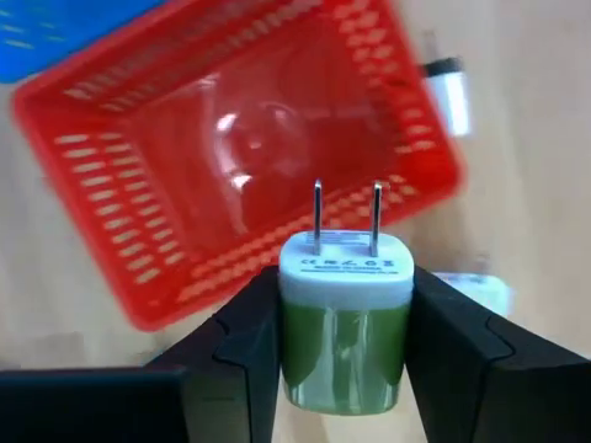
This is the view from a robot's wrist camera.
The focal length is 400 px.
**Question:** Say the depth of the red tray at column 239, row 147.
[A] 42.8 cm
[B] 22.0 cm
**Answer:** [B] 22.0 cm

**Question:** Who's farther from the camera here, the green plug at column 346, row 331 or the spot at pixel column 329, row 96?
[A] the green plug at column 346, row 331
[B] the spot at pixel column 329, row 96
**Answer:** [B] the spot at pixel column 329, row 96

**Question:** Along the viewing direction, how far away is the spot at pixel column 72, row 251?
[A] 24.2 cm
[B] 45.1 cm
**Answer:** [A] 24.2 cm

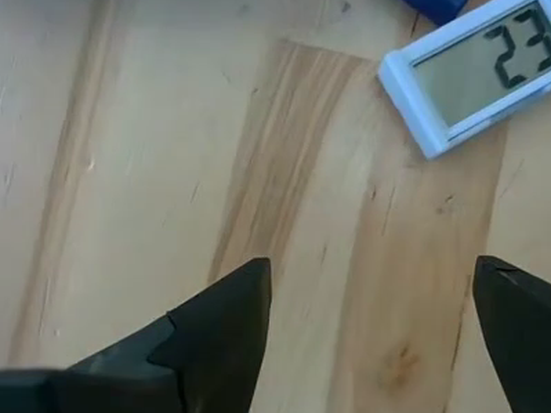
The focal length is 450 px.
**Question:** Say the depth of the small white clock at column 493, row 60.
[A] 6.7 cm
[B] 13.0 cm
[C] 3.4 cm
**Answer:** [B] 13.0 cm

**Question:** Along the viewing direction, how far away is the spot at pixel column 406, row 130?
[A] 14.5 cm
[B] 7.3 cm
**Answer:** [A] 14.5 cm

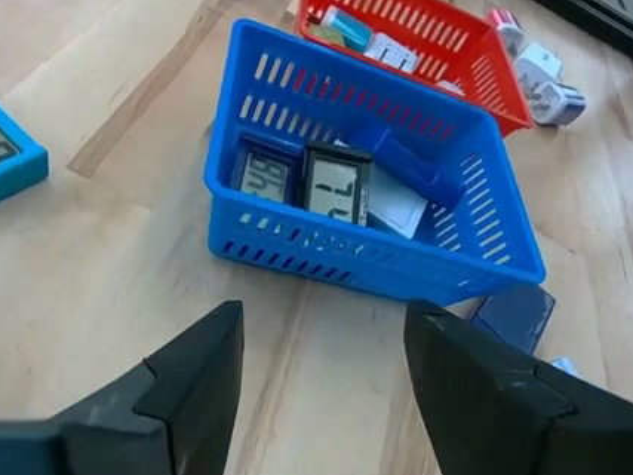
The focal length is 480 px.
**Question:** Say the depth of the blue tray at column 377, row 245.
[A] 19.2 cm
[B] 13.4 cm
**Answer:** [A] 19.2 cm

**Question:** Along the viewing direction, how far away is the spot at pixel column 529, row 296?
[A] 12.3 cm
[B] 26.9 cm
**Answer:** [B] 26.9 cm

